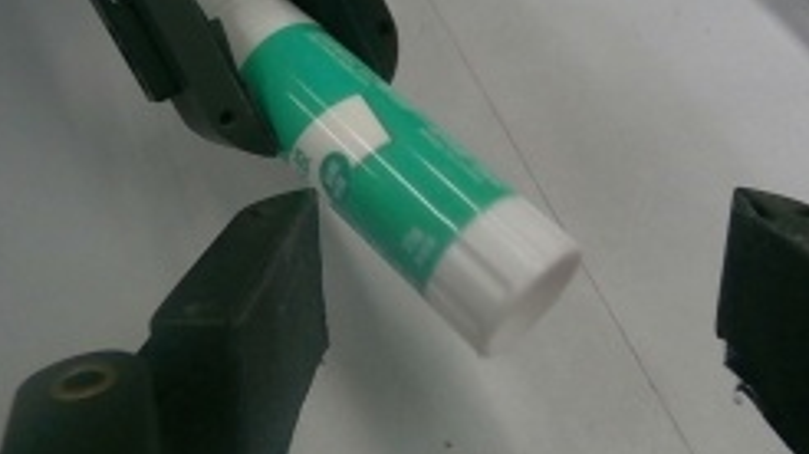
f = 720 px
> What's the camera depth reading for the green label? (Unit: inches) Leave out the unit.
4.7
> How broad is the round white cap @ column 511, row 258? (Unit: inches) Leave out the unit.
0.9
